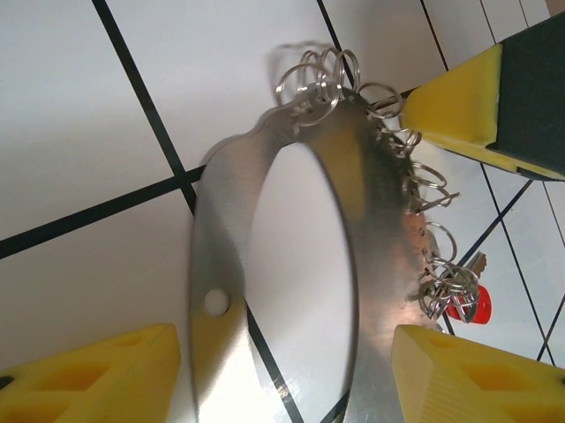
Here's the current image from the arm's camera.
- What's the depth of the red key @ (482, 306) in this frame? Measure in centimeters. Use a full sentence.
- The distance from the camera to the red key @ (482, 306) is 20.1cm.
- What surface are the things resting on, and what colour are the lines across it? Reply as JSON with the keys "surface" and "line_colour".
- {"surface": "white tiles", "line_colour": "black"}
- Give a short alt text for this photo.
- Metal plate with wire coils between yellow gripper fingers
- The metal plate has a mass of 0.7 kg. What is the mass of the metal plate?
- The metal plate has a mass of 0.7 kg.
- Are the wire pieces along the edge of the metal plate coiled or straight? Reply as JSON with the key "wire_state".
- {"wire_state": "coiled"}
